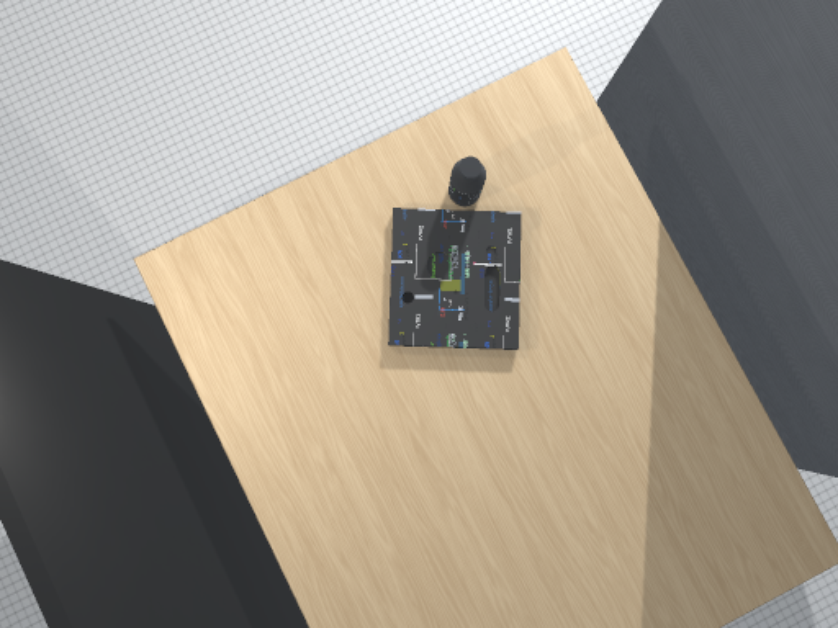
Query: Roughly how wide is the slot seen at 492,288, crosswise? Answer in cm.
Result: About 2 centimetres
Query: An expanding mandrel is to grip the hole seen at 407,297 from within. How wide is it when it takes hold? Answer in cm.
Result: About 2 centimetres
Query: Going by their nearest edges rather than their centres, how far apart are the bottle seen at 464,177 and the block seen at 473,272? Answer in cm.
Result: About 1 centimetre
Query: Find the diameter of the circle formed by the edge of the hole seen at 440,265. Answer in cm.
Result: About 4 centimetres
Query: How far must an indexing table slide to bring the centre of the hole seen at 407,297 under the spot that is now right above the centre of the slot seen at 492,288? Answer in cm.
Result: About 12 centimetres
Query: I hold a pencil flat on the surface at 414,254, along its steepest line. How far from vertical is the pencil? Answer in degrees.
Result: About 90 degrees
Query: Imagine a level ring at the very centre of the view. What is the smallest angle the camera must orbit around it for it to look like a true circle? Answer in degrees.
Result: About 5 degrees
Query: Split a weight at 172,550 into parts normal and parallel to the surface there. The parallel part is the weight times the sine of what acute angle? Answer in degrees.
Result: About 90 degrees
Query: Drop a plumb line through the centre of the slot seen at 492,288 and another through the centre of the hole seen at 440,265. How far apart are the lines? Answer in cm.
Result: About 8 centimetres
